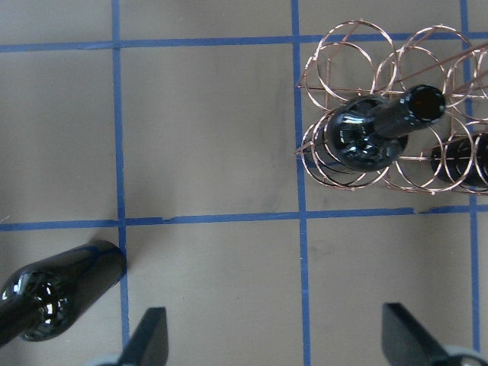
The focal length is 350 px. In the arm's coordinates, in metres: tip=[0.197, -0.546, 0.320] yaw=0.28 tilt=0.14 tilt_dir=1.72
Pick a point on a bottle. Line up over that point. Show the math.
Bottle: at (46, 295)
Going straight down, the gripper lands at: (251, 236)
Gap right in the image: about -0.187 m
Gap up in the image: about -0.031 m
Image right, in the arm's axes = (cos(yaw), sin(yaw)) = (cos(0.28), sin(0.28)) = (0.961, 0.276)
Image up, in the arm's axes = (-sin(yaw), cos(yaw)) = (-0.276, 0.961)
Move = gap right * image right + gap up * image up = -0.187 * (0.961, 0.276) + (-0.031) * (-0.276, 0.961) = (-0.171, -0.081) m
Target = tip + move = (0.197, -0.546) + (-0.171, -0.081) = (0.026, -0.627) m
Length of the move = sqrt((-0.171)^2 + (-0.081)^2) = 0.189 m
Lined up already (within 0.02 m)? 0.189 >= 0.02, so no
